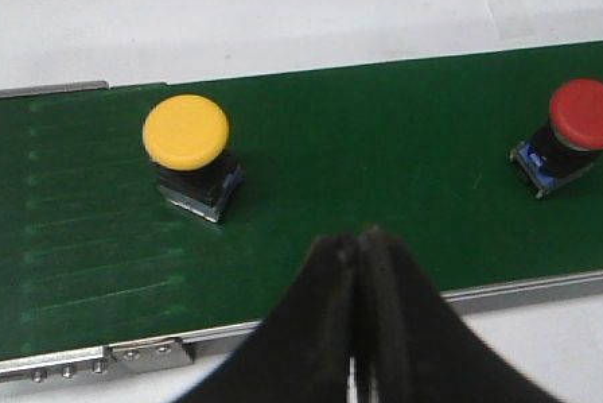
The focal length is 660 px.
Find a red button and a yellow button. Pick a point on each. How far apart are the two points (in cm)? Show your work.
Red button: at (588, 112), depth ≈ 31.4 cm
Yellow button: at (185, 132), depth ≈ 29.5 cm
Offset across the image ≈ 18.7 cm
Depth offset = 31.4 - 29.5 = 1.9 cm
Distance = √(offset across the image² + depth offset²) = √(18.7² + 1.9²) = 18.8 cm
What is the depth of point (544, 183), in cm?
36.2
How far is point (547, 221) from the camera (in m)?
0.376
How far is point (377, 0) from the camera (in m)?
0.523
